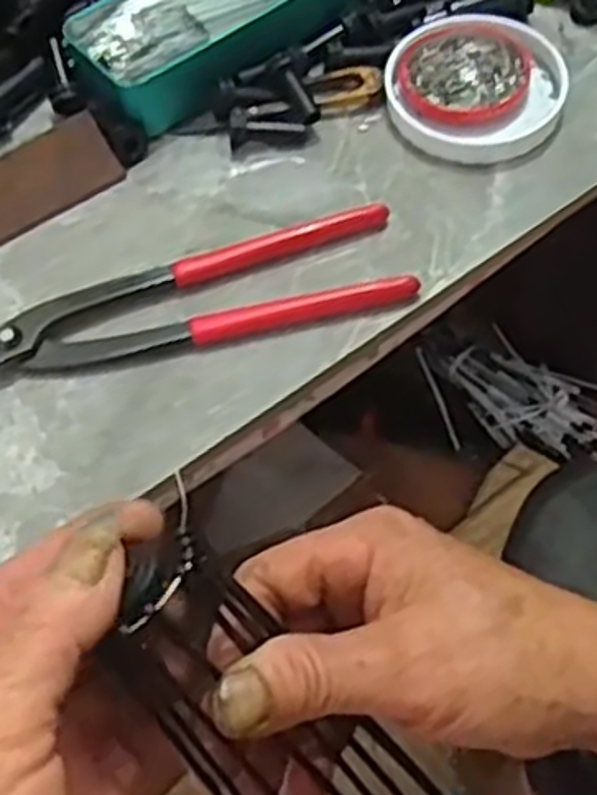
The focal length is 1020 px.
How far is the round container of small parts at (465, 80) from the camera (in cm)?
50.3
